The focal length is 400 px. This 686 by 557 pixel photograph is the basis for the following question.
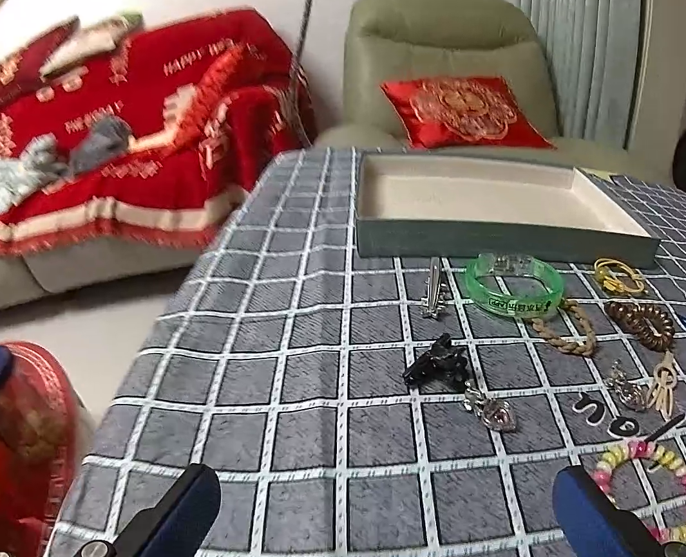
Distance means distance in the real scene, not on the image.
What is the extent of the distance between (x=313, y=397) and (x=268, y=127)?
902mm

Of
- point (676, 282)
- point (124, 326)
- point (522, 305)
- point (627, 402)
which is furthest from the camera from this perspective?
point (124, 326)

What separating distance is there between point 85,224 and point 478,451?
1227 millimetres

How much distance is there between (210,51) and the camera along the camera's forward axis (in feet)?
4.511

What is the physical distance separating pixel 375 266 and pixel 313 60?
1.642 metres

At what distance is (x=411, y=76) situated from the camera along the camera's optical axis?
48.21 inches

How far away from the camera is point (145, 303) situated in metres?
1.279

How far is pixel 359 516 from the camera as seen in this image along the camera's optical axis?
150 millimetres

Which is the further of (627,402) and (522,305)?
(522,305)

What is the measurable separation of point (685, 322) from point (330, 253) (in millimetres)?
313

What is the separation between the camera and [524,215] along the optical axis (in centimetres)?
39.0

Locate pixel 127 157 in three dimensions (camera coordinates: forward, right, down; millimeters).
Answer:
(1191, -744, -448)

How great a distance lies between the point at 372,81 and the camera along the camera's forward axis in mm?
1243

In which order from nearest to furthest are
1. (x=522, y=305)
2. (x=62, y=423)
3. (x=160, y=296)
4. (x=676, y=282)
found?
(x=522, y=305) < (x=676, y=282) < (x=62, y=423) < (x=160, y=296)

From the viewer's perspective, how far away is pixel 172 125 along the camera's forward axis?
1437mm

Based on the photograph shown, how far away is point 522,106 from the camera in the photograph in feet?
4.091

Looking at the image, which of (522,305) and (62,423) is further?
(62,423)

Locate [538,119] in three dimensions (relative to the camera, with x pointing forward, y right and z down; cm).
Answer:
(126.9, 69.1, -62.2)

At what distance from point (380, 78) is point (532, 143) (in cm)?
55.5

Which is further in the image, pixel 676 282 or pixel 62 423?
pixel 62 423

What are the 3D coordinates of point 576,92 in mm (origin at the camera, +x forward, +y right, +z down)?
(1196, 834, -749)

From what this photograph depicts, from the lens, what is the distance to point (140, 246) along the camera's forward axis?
1.105m

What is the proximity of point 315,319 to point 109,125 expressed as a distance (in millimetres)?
1539
